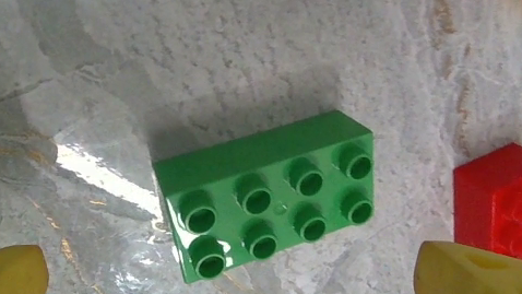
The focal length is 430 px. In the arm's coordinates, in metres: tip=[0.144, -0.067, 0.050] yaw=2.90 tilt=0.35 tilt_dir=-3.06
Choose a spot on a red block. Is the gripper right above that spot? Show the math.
Red block: at (509, 189)
Going straight down, the gripper lands at: (201, 213)
Gap right in the picture ≈ 0.119 m
Gap up in the picture ≈ -0.019 m, ignoring height (the point only appears above the landing spot because of the viewpoint)
Picture right, in the arm's axes = (cos(yaw), sin(yaw)) = (cos(2.90), sin(2.90)) = (-0.971, 0.239)
Picture up, in the arm's axes = (-sin(yaw), cos(yaw)) = (-0.239, -0.971)
Move = gap right * picture right + gap up * picture up = 0.119 * (-0.971, 0.239) + (-0.019) * (-0.239, -0.971) = (-0.111, 0.047) m
Target = tip + move = (0.144, -0.067) + (-0.111, 0.047) = (0.033, -0.020) m
Length of the move = sqrt((-0.111)^2 + 0.047^2) = 0.121 m
Lined up (within 0.02 m)? 0.121 >= 0.02, so no
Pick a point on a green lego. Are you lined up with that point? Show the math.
Green lego: at (252, 197)
Going straight down, the gripper lands at: (201, 213)
Gap right in the picture ≈ 0.016 m
Gap up in the picture ≈ 0.000 m
Picture right, in the arm's axes = (cos(yaw), sin(yaw)) = (cos(2.90), sin(2.90)) = (-0.971, 0.239)
Picture up, in the arm's axes = (-sin(yaw), cos(yaw)) = (-0.239, -0.971)
Move = gap right * picture right + gap up * picture up = 0.016 * (-0.971, 0.239) + 0.000 * (-0.239, -0.971) = (-0.016, 0.004) m
Target = tip + move = (0.144, -0.067) + (-0.016, 0.004) = (0.128, -0.063) m
Length of the move = sqrt((-0.016)^2 + 0.004^2) = 0.016 m
Lined up (within 0.02 m)? 0.016 < 0.02, so yes
